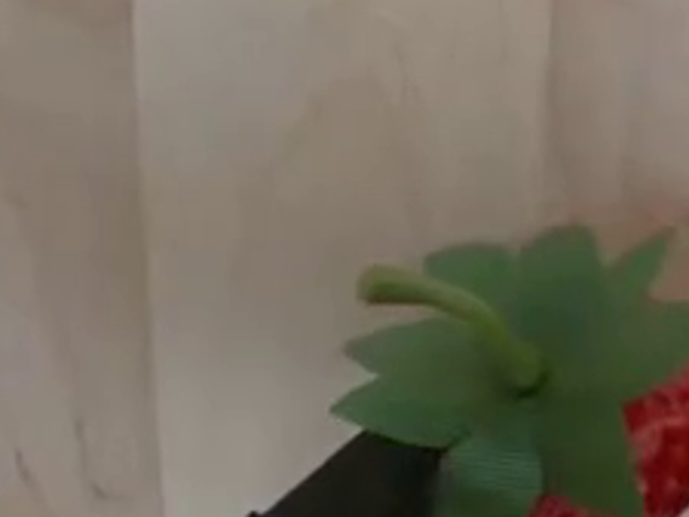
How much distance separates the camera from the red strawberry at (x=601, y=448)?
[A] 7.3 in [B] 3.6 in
[B] 3.6 in
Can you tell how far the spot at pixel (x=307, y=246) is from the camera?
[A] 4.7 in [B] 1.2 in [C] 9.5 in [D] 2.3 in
[A] 4.7 in
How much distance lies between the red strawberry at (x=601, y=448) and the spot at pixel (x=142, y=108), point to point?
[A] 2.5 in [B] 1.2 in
[A] 2.5 in
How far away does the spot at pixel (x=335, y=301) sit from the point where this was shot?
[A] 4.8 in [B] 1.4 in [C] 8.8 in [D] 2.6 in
[A] 4.8 in
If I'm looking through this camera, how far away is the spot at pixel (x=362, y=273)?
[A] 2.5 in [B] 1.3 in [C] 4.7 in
[C] 4.7 in
